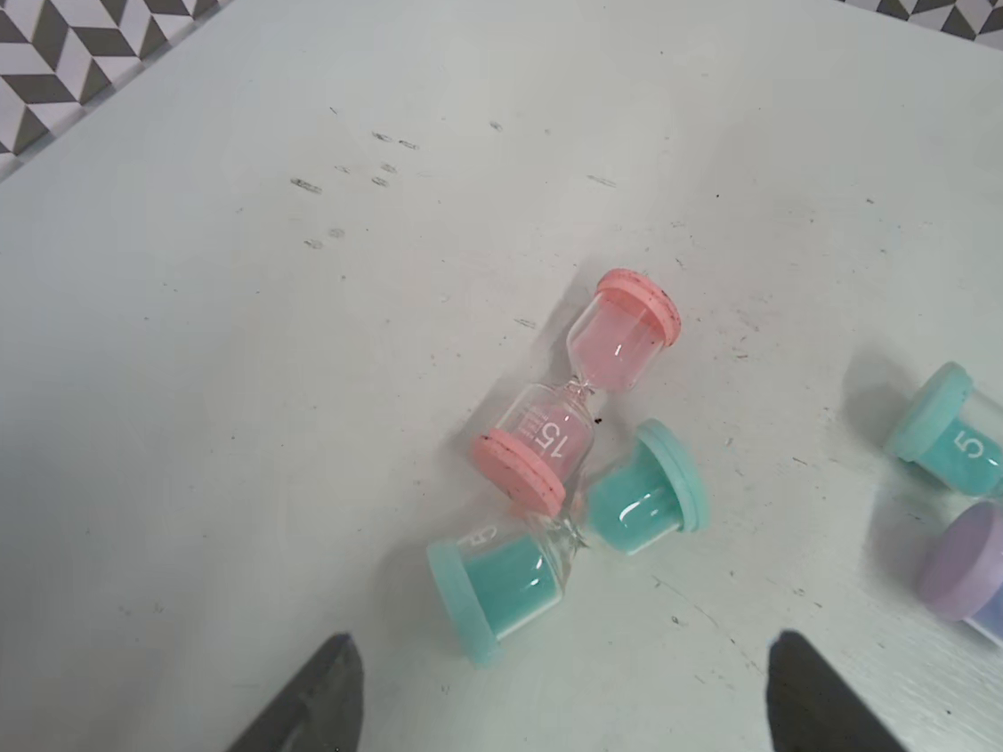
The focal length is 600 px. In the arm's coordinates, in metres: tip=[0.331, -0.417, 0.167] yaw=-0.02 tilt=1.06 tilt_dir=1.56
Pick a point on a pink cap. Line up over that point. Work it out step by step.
Pink cap: at (633, 284)
Going straight down, the gripper lands at: (540, 691)
Gap right in the picture ≈ 0.045 m
Gap up in the picture ≈ 0.143 m
Picture right, in the arm's axes = (cos(yaw), sin(yaw)) = (cos(-0.02), sin(-0.02)) = (1.000, -0.020)
Picture up, in the arm's axes = (-sin(yaw), cos(yaw)) = (0.020, 1.000)
Move = gap right * picture right + gap up * picture up = 0.045 * (1.000, -0.020) + 0.143 * (0.020, 1.000) = (0.048, 0.142) m
New position = tip + move = (0.331, -0.417) + (0.048, 0.142) = (0.379, -0.275) m
Distance to move = sqrt(0.048^2 + 0.142^2) = 0.150 m
Lined up already (within 0.02 m)? 0.150 >= 0.02, so no
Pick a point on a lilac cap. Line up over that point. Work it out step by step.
Lilac cap: at (971, 562)
Going straight down, the gripper lands at: (540, 691)
Gap right in the picture ≈ 0.152 m
Gap up in the picture ≈ 0.034 m
Picture right, in the arm's axes = (cos(yaw), sin(yaw)) = (cos(-0.02), sin(-0.02)) = (1.000, -0.020)
Picture up, in the arm's axes = (-sin(yaw), cos(yaw)) = (0.020, 1.000)
Move = gap right * picture right + gap up * picture up = 0.152 * (1.000, -0.020) + 0.034 * (0.020, 1.000) = (0.153, 0.031) m
New position = tip + move = (0.331, -0.417) + (0.153, 0.031) = (0.484, -0.386) m
Distance to move = sqrt(0.153^2 + 0.031^2) = 0.156 m
Lined up already (within 0.02 m)? 0.156 >= 0.02, so no
